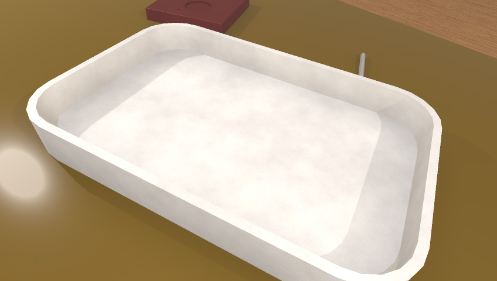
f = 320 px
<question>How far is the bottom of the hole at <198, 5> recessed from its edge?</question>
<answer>about 0.3 centimeters</answer>
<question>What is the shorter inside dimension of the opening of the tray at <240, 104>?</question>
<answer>about 21.1 centimeters</answer>
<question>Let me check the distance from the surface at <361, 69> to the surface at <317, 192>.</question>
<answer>about 22.4 centimeters</answer>
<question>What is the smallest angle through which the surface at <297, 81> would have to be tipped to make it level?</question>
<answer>about 90 deg</answer>
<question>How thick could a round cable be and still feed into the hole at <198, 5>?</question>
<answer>about 4.3 centimeters</answer>
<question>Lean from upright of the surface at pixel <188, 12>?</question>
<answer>about 83 deg</answer>
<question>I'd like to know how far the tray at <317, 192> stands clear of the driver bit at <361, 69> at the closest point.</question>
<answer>about 5.3 centimeters</answer>
